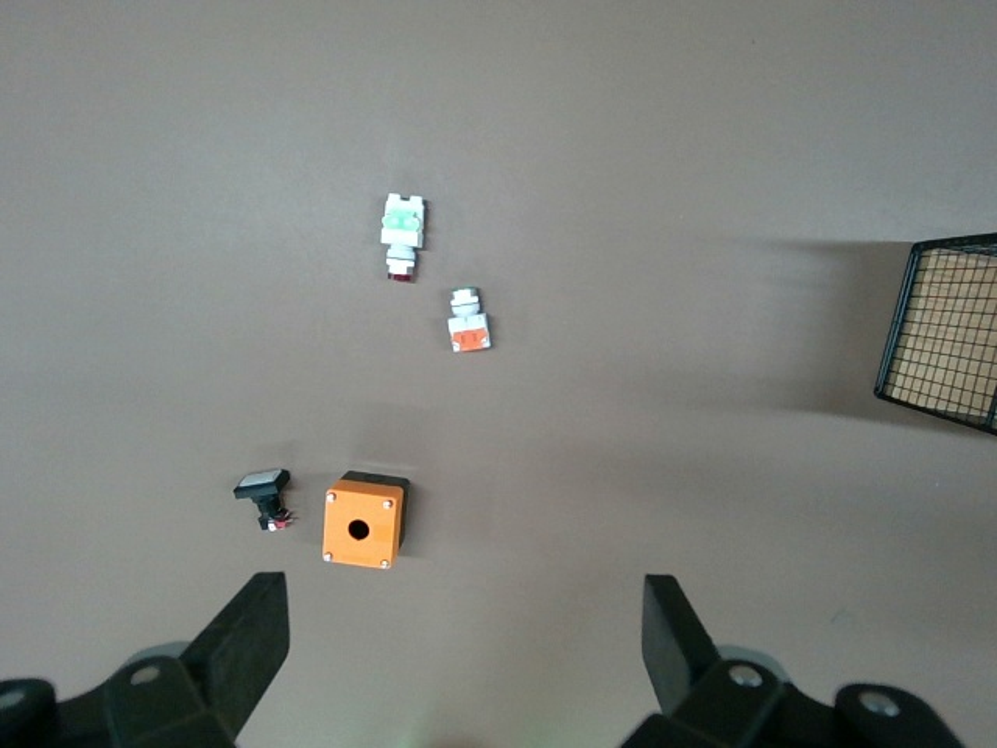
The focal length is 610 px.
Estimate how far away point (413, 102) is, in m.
0.595
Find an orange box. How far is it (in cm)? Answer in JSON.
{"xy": [365, 502], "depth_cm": 60.4}
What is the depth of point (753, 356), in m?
0.617
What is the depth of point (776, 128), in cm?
58.1
